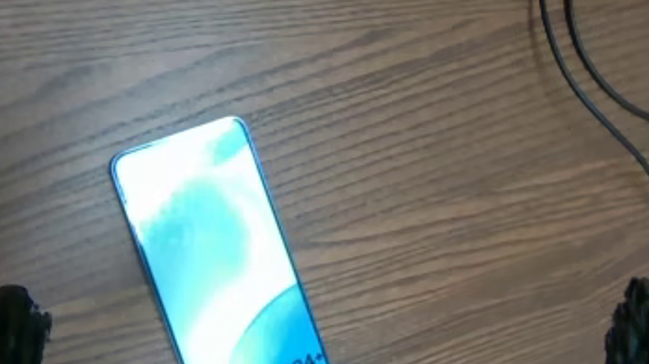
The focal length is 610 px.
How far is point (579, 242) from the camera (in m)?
0.44
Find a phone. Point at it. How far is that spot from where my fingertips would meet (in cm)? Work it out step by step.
Where the fingertips would meet: at (328, 320), depth ≈ 9.5 cm
Phone: at (190, 181), depth ≈ 32.4 cm
Forward = object depth − fingertip depth = 32.4 − 9.5 = 22.9 cm
Right of the fingertips ≈ -7.6 cm
Down from the fingertips ≈ 0.6 cm
Straight-line distance = √(forward² + right² + down²) = √(22.9² + (-7.6)² + 0.6²) = 24.1 cm
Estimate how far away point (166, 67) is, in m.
0.34
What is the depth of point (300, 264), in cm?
35.1
